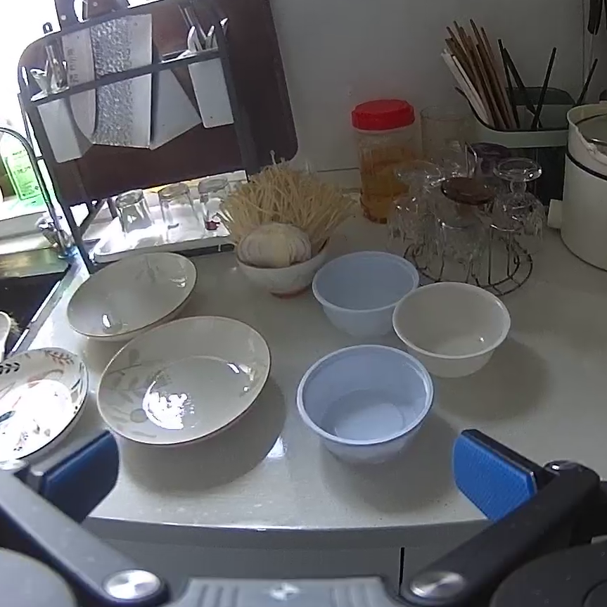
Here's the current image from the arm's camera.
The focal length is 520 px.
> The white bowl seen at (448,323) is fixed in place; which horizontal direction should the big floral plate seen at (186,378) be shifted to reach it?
Right
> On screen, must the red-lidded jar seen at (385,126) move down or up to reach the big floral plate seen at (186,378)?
Down
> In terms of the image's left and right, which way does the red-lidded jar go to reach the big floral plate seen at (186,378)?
Left
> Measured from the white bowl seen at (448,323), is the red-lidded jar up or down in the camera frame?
Up
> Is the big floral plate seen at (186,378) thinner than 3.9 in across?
Nope
